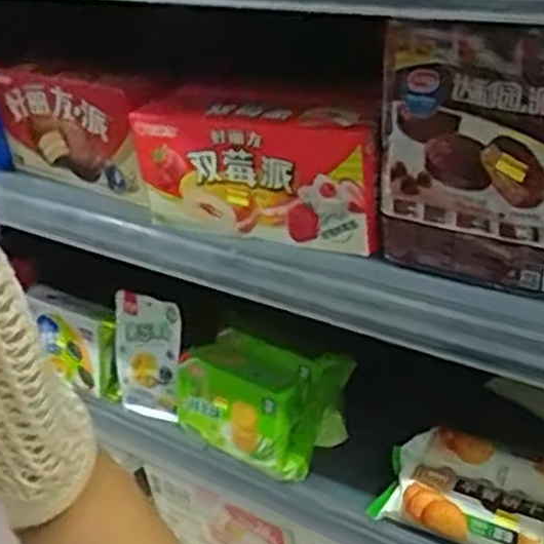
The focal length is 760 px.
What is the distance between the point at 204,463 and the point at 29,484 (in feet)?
1.763

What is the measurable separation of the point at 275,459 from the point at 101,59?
1.664ft

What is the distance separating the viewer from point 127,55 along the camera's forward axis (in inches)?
35.76

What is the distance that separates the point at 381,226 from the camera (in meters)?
0.606

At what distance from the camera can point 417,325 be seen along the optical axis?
583 millimetres

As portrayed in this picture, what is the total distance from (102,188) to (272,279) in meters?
0.231

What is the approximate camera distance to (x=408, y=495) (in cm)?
69.4

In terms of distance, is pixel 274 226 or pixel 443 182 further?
pixel 274 226

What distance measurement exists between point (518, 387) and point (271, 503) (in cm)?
30.0

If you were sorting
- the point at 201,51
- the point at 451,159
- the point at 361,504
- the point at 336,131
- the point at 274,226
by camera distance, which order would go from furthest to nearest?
the point at 201,51 > the point at 361,504 > the point at 274,226 > the point at 336,131 > the point at 451,159

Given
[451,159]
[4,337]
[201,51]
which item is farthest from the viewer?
[201,51]

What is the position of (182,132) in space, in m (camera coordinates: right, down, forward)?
(-0.072, -0.114, 0.657)

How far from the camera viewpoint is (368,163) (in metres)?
0.595

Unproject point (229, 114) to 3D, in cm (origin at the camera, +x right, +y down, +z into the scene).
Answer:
(-3.3, -12.8, 64.4)

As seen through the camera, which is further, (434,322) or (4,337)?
(434,322)

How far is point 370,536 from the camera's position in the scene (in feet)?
2.380

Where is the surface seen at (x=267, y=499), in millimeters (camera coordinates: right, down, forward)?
(-4, 244, 809)

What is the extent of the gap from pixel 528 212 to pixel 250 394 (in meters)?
0.376

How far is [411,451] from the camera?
73.4 cm

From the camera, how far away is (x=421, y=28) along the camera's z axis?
0.513m

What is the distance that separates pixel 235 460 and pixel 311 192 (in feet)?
1.137

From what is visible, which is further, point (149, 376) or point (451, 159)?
point (149, 376)

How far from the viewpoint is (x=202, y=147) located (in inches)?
25.69
